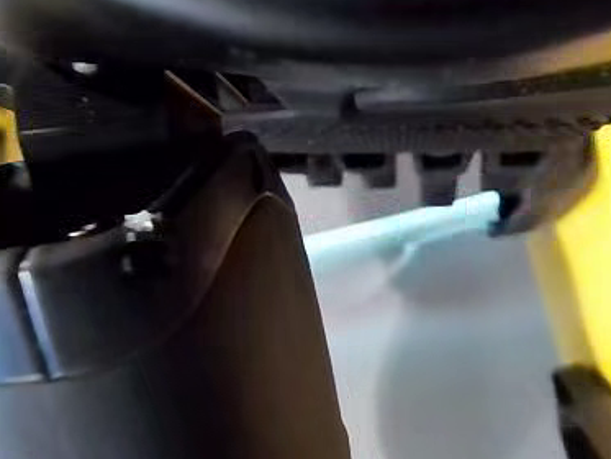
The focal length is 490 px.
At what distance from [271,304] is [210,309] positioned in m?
0.01

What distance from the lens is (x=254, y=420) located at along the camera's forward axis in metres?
0.07

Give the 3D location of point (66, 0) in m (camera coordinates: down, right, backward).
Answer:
(-0.027, -0.028, -0.060)

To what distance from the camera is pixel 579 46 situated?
59mm

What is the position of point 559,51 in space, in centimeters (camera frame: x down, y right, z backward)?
(-2.3, 3.2, -5.9)

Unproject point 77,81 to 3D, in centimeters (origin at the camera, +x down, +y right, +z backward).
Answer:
(-2.1, -3.2, -7.3)

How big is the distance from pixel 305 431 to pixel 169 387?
0.03 meters

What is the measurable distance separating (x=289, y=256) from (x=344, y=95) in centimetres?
2.7

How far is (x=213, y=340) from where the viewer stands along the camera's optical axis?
0.207ft

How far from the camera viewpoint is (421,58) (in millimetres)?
61

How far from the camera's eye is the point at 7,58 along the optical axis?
75 millimetres

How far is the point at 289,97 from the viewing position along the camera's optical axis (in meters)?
0.07

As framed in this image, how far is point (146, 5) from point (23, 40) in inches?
0.78

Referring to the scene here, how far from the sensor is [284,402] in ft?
0.25

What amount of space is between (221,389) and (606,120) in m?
0.07

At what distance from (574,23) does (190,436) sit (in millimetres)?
68

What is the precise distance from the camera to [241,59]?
0.207ft

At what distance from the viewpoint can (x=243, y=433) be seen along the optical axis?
0.219ft
